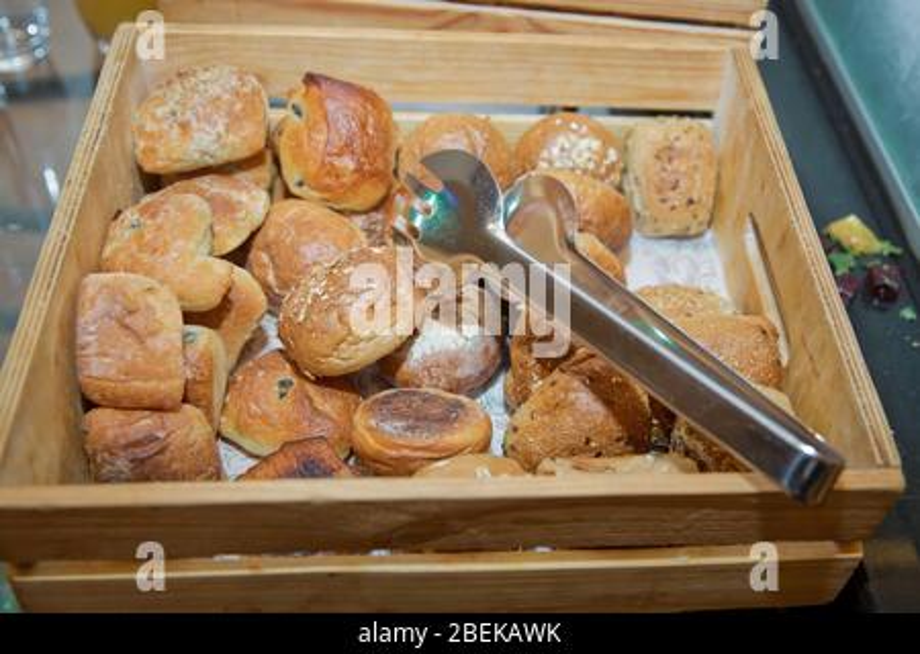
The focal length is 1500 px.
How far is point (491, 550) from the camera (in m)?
0.712
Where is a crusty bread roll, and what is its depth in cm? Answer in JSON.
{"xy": [418, 430], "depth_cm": 73.4}
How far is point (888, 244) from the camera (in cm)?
94.8
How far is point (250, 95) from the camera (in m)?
0.847
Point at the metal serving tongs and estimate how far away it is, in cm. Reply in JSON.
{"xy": [612, 315], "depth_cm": 69.4}
